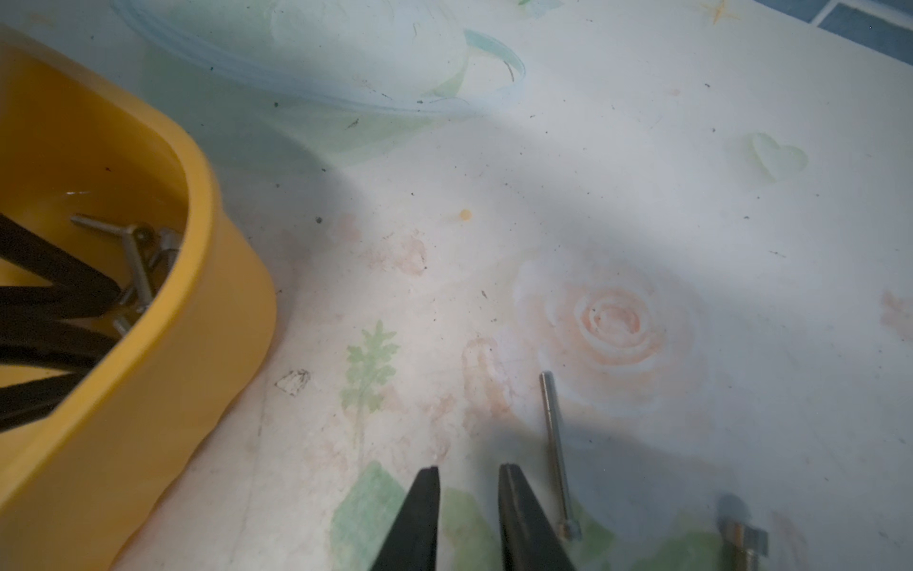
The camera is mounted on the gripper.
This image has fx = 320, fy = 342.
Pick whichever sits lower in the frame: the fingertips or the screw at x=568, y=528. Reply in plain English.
The screw at x=568, y=528 is lower in the frame.
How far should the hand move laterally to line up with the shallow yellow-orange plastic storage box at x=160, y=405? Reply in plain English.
Maybe 80 mm to the left.
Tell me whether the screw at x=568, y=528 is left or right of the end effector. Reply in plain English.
Hmm, right.
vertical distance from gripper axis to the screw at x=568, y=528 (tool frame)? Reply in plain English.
You need 36 mm down.
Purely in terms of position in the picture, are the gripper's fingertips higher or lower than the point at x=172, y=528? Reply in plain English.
The gripper's fingertips are higher in the picture.
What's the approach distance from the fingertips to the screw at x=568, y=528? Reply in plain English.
Estimated 8 mm.
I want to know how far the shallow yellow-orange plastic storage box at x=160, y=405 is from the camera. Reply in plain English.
85 mm or so.
